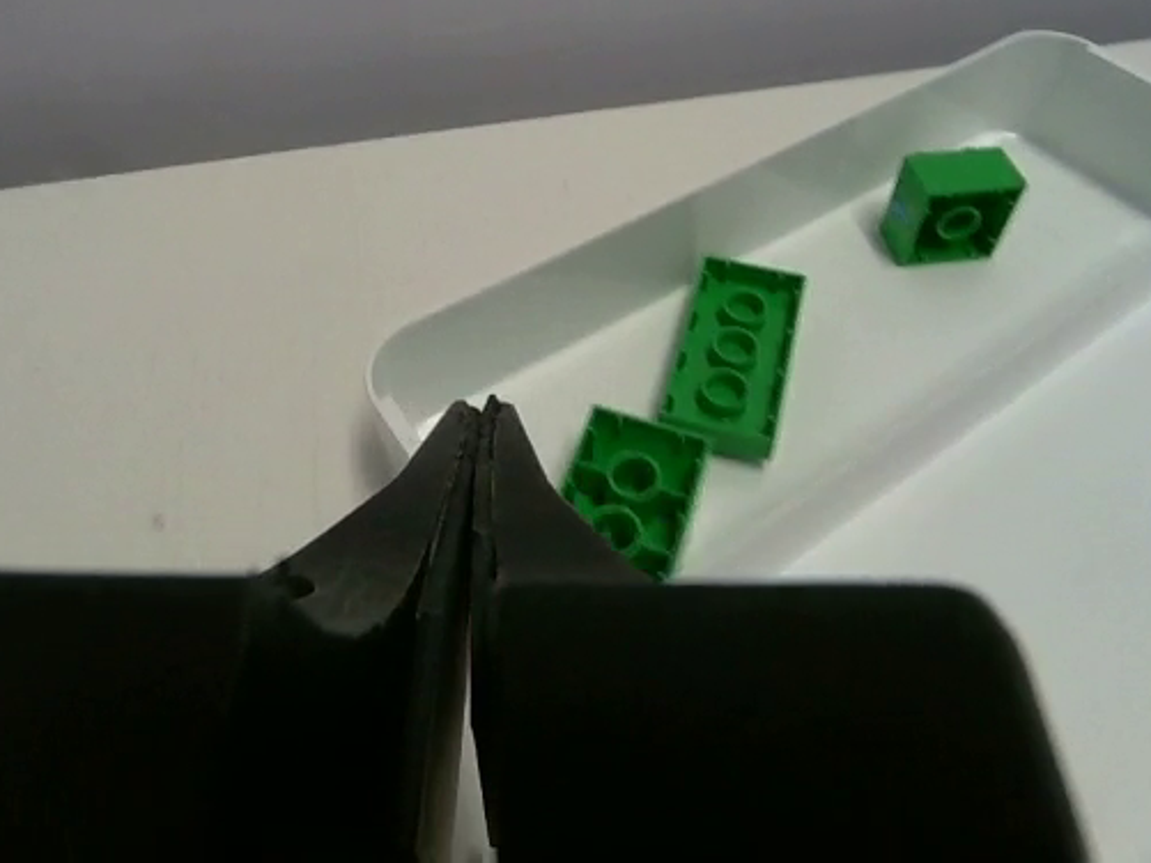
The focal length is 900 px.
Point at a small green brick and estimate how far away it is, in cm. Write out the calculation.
Location: (956, 198)
Endpoints: (949, 152), (957, 260)
Size in the image = √((957 − 949)² + (260 − 152)²) = 108 px
True size ≈ 3.5 cm
Depth = focal length × true size ÷ size in the image = 900 × 3.5 ÷ 108 = 29.2 cm
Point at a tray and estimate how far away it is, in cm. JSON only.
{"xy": [1016, 425], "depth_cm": 24.9}
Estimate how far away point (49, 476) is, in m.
0.248
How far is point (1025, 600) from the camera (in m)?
0.214
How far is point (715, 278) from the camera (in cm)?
27.8
